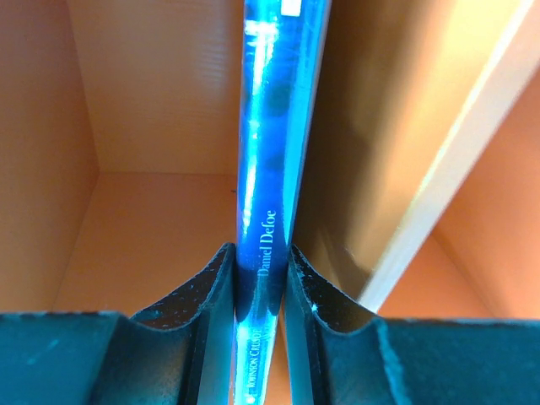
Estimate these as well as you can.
In the real scene, point <300, 334> and point <528, 120> are separated by 10 inches, point to point.
Measured from the camera, point <300, 23> is 3 inches away.
Between point <186, 159> and point <212, 13>, the one more in the foreground is point <212, 13>.
The camera sees point <300, 334> at a depth of 3 inches.
In the comparison between point <528, 120> and point <266, 48>, the closer to the camera is point <266, 48>.
The depth at point <177, 135> is 12 inches.
